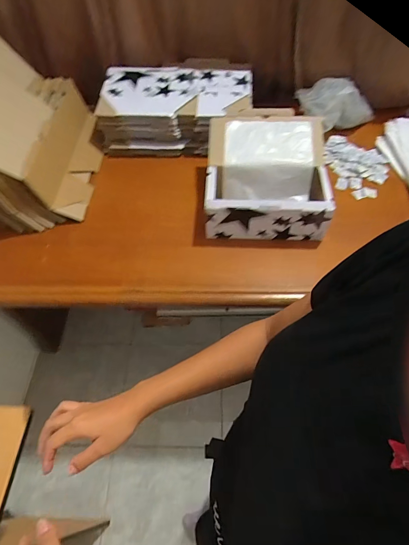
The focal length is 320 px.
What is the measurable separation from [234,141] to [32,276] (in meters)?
0.589

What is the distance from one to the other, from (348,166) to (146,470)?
1222 mm

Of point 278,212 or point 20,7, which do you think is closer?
point 278,212

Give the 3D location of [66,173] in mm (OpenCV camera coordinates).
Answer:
(-367, -262, 862)

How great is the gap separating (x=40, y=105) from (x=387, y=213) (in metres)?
0.959

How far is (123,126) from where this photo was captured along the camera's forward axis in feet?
3.033

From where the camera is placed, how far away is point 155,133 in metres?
0.935

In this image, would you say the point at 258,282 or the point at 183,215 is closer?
the point at 258,282

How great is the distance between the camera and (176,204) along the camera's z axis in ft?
2.978

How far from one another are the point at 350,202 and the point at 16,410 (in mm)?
907

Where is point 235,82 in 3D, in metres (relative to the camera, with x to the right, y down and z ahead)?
(0.091, -0.556, 0.950)

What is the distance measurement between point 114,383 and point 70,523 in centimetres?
48.4

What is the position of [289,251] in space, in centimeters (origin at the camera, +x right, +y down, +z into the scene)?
(20.3, -5.0, 77.2)

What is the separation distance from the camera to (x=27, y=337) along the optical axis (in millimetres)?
1304

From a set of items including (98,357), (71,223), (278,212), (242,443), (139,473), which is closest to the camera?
(242,443)

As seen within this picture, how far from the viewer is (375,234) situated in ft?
2.611

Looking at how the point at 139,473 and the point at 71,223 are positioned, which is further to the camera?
the point at 139,473

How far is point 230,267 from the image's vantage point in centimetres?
74.0

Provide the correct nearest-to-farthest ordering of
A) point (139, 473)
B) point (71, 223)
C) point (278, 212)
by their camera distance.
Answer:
point (278, 212) < point (71, 223) < point (139, 473)

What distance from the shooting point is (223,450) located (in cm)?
44.8

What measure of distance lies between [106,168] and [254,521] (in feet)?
2.940

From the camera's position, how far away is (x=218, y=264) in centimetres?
74.4

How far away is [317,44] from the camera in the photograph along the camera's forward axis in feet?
3.059
